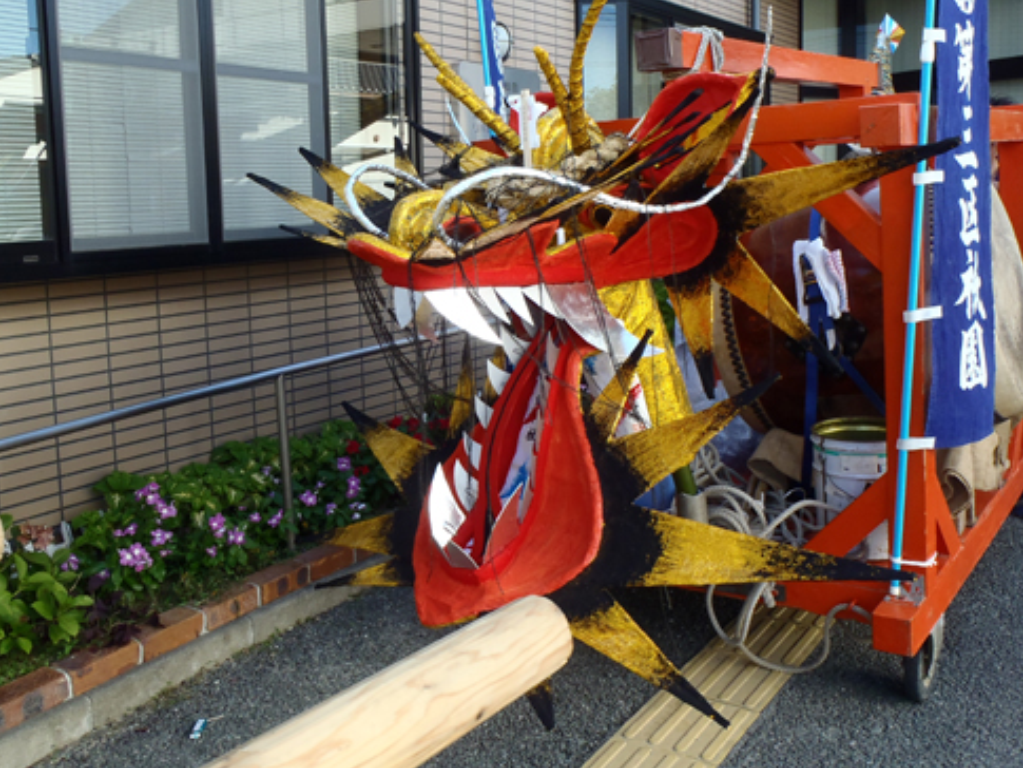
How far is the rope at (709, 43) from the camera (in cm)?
315.6
